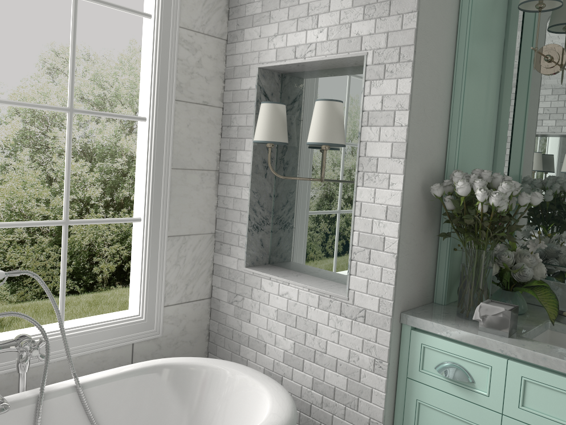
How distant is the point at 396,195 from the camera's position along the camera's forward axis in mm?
2123

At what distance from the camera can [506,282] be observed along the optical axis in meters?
2.31

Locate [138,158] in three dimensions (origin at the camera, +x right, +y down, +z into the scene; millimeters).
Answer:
(-762, -282, 2646)

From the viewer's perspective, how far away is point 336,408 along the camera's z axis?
2378mm

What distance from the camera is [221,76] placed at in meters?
2.86

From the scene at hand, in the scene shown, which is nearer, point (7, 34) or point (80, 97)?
point (7, 34)

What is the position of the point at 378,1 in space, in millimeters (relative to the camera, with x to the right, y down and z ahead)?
(414, -914, 2162)

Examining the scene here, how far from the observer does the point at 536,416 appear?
1845mm

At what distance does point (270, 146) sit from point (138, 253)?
888mm

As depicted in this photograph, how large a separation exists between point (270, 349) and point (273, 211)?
2.48ft

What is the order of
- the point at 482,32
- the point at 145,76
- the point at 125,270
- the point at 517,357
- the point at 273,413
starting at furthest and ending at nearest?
1. the point at 125,270
2. the point at 145,76
3. the point at 482,32
4. the point at 273,413
5. the point at 517,357

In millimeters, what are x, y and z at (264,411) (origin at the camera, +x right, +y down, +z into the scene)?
(-76, 830, 2143)

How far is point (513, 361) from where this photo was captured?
1.90 m

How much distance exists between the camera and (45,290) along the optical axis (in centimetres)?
213

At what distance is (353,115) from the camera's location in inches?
97.9

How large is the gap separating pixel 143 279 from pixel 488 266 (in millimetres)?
1679

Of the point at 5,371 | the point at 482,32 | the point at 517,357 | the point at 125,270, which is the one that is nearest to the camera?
the point at 517,357

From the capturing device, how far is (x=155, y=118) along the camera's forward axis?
259cm

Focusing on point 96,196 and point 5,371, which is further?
point 96,196

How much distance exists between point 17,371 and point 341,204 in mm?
1611

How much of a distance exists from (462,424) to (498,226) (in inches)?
32.2

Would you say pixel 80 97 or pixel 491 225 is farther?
pixel 80 97

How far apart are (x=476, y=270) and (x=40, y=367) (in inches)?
77.9
